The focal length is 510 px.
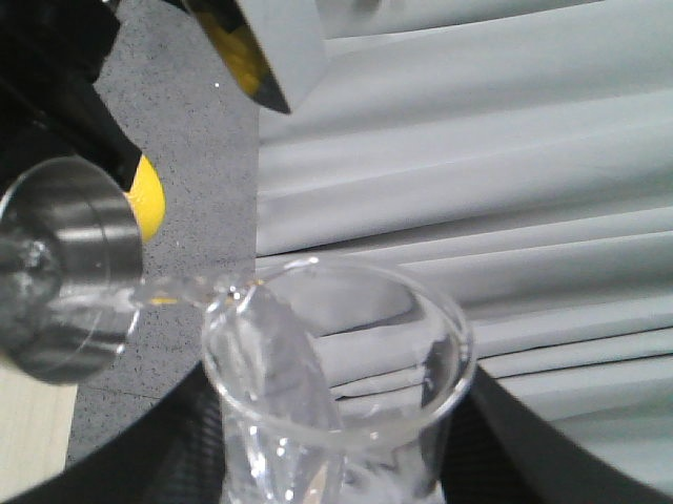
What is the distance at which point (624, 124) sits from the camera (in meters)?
0.673

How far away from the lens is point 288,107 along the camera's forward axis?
148 mm

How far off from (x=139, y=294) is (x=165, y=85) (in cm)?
47.5

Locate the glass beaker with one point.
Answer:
[337, 368]

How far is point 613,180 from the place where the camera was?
643 mm

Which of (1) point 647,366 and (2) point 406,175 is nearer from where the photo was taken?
(1) point 647,366

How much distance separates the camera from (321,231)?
28.18 inches

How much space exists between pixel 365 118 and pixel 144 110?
37.1 cm

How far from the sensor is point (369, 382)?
113mm

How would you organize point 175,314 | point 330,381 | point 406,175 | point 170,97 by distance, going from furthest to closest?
point 406,175, point 170,97, point 175,314, point 330,381

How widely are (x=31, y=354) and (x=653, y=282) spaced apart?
2.137 ft

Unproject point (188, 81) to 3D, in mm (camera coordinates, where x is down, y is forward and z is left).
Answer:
(-184, 597, 175)

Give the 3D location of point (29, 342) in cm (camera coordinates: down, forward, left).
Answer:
(2.2, 11.0, 6.6)

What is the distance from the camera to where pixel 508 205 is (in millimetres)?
674

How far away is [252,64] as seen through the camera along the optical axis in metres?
0.137

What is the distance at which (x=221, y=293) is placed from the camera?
0.260 ft

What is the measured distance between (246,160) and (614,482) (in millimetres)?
712

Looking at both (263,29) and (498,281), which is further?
(498,281)
